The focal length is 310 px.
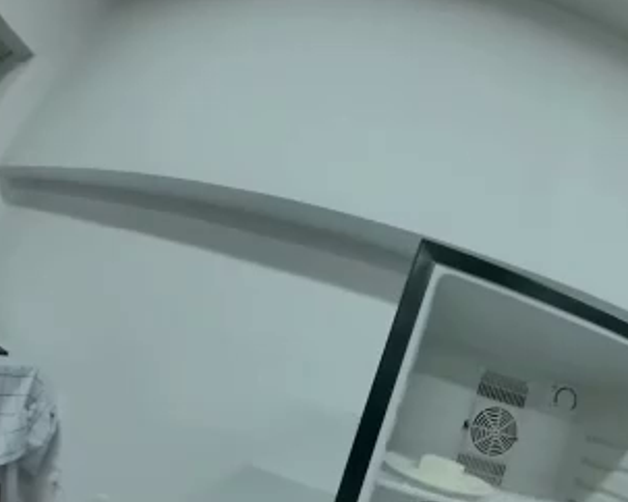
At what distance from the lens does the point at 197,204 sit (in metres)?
1.164

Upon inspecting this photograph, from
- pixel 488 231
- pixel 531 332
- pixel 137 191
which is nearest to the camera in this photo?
pixel 531 332

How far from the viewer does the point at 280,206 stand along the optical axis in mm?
961

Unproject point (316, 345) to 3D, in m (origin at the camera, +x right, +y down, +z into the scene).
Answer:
(-0.001, 0.257, 0.862)

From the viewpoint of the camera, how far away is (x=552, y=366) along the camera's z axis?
0.374m

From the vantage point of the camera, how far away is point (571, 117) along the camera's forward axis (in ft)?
2.887

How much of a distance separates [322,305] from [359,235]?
229 mm

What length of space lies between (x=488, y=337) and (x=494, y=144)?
719 millimetres

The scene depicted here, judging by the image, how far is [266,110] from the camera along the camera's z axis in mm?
1081

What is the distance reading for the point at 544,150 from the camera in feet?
2.736

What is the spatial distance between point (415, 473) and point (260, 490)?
1.688ft

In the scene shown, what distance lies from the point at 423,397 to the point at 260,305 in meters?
0.619

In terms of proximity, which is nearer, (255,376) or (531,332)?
(531,332)

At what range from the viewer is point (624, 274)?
618 mm

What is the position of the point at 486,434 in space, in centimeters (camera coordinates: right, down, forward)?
(25.9, 27.7, 37.6)

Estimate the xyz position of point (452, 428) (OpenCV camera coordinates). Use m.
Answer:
(0.208, 0.271, 0.399)

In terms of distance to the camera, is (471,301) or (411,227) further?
(411,227)

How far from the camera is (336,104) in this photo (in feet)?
3.389

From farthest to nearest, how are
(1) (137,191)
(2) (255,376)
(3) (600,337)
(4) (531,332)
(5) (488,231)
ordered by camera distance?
(1) (137,191) → (2) (255,376) → (5) (488,231) → (4) (531,332) → (3) (600,337)

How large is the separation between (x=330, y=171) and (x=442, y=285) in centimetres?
65.2

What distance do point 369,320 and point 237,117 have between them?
31.07 inches

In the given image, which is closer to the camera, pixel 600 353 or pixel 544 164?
pixel 600 353

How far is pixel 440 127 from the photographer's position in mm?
924
